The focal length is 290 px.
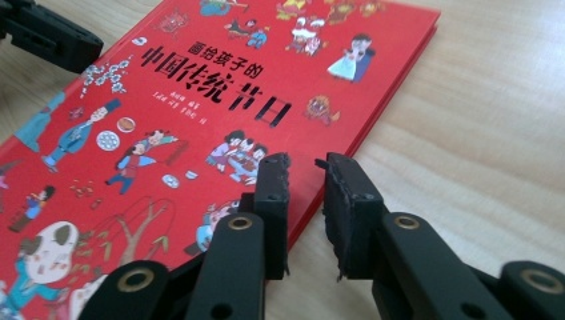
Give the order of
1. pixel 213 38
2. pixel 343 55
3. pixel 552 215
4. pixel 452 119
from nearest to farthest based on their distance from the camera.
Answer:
1. pixel 552 215
2. pixel 452 119
3. pixel 343 55
4. pixel 213 38

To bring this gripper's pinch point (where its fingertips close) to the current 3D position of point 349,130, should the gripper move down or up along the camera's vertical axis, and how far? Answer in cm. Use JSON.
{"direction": "up", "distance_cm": 2.2}

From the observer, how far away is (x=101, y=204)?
0.440 ft

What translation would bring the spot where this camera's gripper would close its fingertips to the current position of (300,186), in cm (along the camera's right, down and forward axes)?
(-0.2, 0.1, -0.1)

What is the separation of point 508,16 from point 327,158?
0.430ft

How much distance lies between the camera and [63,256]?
0.120m

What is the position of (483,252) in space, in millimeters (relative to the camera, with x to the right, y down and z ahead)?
(70, 32, 100)

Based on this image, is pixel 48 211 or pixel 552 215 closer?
pixel 552 215

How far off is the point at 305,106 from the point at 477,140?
77mm

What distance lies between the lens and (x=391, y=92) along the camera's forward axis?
0.459 feet

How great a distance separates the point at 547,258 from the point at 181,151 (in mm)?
156

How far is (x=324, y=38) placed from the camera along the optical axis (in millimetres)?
168

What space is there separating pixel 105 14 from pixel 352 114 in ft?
0.769

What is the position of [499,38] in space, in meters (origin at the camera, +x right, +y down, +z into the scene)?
(0.108, -0.061, 0.142)

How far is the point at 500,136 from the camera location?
0.387 ft

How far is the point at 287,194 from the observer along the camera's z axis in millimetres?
76

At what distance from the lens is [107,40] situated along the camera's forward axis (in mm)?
226

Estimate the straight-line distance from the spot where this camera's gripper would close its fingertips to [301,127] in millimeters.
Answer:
30

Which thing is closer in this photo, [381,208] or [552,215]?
[381,208]

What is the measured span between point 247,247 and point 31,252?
127 millimetres

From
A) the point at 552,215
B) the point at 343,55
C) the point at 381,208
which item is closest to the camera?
the point at 381,208

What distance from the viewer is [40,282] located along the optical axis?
117 mm

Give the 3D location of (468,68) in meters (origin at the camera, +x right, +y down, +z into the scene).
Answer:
(0.090, -0.044, 0.137)

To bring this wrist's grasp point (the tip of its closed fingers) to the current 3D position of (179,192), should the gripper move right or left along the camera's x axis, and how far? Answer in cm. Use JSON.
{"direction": "left", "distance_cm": 5.8}

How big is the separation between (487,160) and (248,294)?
112 millimetres

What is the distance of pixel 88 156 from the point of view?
0.164 m
